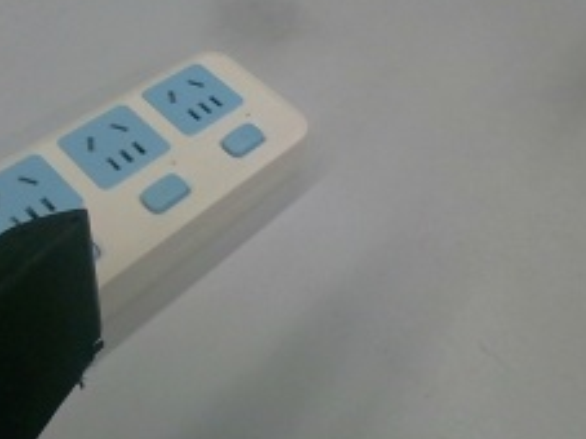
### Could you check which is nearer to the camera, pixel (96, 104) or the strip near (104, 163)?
strip near (104, 163)

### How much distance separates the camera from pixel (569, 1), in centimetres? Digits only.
37.8

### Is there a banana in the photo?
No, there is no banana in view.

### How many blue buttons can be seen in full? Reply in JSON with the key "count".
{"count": 2}

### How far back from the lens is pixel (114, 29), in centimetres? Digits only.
31.3

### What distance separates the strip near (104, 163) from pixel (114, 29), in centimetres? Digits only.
12.1

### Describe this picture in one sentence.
A white power strip with blue sockets and buttons lies on a plain grey surface, with a dark object covering part of it at the lower left.

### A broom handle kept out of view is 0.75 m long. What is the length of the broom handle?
The broom handle is 0.75 m long.

